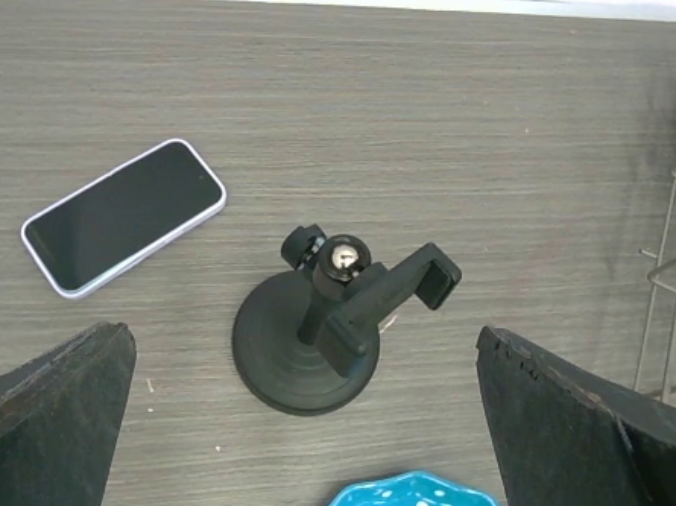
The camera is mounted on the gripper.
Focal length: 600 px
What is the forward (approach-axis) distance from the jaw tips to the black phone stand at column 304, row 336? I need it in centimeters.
15.3 centimeters

